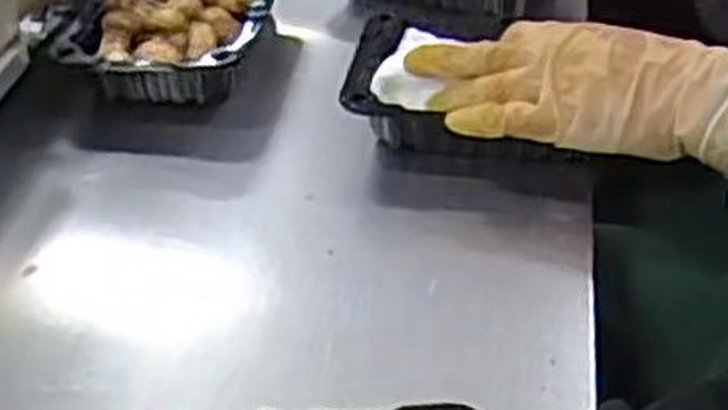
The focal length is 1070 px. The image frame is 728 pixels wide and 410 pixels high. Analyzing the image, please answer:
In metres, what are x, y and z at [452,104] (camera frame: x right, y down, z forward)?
(0.052, -0.060, 0.629)

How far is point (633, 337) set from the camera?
0.622 meters

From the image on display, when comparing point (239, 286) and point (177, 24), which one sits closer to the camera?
point (239, 286)

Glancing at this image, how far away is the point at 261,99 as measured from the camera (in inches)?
28.65

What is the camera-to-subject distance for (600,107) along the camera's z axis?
1.920ft

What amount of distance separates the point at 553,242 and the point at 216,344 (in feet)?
0.624

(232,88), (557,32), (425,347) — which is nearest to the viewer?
(425,347)

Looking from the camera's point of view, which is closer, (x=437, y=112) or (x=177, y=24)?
(x=437, y=112)

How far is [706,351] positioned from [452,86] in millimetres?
214

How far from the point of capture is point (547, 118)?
0.593 metres

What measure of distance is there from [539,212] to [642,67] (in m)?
0.101

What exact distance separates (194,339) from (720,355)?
29.4 cm

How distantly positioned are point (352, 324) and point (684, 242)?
22.0cm

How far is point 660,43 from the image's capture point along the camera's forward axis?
1.954 ft

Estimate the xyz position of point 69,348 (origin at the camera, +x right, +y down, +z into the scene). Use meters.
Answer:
(-0.143, 0.070, 0.541)

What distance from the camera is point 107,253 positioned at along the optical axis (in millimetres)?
591

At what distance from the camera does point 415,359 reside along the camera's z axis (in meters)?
0.531

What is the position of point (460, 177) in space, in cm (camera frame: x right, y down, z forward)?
(5.8, -1.7, 64.4)

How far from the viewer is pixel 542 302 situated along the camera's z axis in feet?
1.804

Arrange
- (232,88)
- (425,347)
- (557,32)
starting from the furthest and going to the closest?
(232,88) > (557,32) > (425,347)

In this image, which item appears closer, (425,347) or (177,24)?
(425,347)

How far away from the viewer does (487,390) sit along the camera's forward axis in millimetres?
512

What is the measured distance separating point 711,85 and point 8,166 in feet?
1.346
